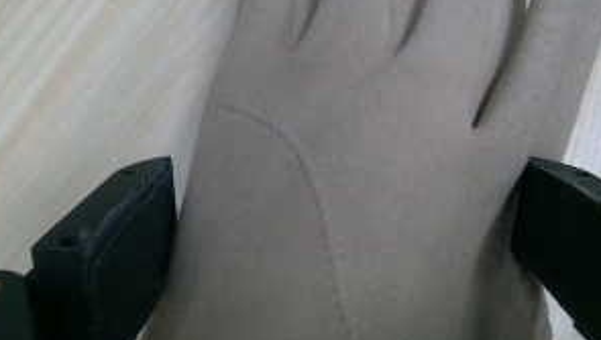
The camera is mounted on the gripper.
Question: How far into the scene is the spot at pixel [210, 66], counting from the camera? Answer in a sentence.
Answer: The distance from the camera to the spot at pixel [210, 66] is 12.7 centimetres.

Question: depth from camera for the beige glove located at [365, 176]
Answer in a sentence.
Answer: The scene depth at the beige glove located at [365, 176] is 9.9 centimetres.

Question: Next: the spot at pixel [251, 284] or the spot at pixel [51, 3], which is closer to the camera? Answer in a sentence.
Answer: From the camera's viewpoint, the closer of the spot at pixel [251, 284] and the spot at pixel [51, 3] is the spot at pixel [251, 284].

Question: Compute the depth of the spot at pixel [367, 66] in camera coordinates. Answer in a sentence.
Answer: The distance from the camera to the spot at pixel [367, 66] is 11.3 centimetres.

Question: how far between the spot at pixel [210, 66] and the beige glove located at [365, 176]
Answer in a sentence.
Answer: The estimated distance from the beige glove located at [365, 176] to the spot at pixel [210, 66] is 5.8 centimetres.

